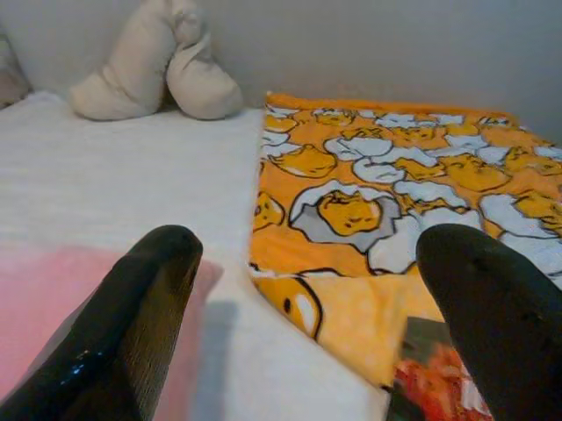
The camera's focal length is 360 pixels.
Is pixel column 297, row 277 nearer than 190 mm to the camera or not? Nope
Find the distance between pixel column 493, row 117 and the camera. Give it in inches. About 40.9 in.
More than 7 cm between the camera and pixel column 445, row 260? Yep
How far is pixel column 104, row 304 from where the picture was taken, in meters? The camera is 0.063 m from pixel column 104, row 304.
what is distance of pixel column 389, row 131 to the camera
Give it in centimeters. Roughly 91.0 cm from the viewpoint.
